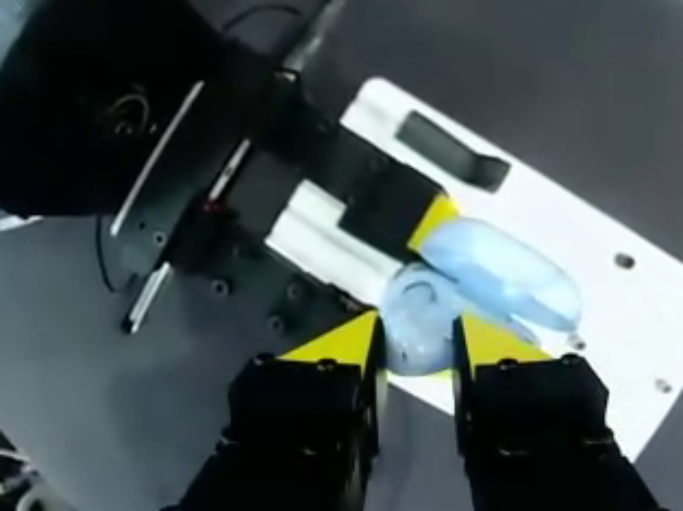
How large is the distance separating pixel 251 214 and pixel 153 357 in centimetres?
13.4

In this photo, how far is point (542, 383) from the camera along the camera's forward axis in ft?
0.266

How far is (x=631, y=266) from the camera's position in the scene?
24.6cm

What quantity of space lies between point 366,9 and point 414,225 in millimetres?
201

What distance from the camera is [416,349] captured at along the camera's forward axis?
0.126m

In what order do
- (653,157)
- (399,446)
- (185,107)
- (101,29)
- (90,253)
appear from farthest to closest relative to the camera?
(90,253) → (399,446) → (653,157) → (185,107) → (101,29)

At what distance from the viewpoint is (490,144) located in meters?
0.260

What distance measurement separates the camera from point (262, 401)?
0.290ft

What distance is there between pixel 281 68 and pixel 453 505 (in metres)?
0.299

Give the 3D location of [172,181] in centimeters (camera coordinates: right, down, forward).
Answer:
(-4.9, -1.9, 12.7)

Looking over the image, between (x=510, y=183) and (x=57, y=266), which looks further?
(x=57, y=266)

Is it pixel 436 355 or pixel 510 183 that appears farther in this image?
pixel 510 183

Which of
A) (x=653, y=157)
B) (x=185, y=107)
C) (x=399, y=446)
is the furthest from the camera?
(x=399, y=446)

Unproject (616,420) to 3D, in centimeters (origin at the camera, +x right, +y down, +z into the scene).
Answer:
(17.3, 12.2, 25.6)

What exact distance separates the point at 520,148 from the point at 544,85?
4.4 centimetres

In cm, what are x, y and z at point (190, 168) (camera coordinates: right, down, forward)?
(-4.4, -2.3, 12.6)

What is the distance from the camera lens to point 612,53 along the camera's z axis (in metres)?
0.240

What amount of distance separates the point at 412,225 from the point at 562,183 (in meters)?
0.173

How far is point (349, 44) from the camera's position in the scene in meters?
0.270

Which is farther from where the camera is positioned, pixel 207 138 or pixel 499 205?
pixel 499 205

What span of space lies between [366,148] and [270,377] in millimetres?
71

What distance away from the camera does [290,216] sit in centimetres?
28.1

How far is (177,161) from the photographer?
0.126 meters
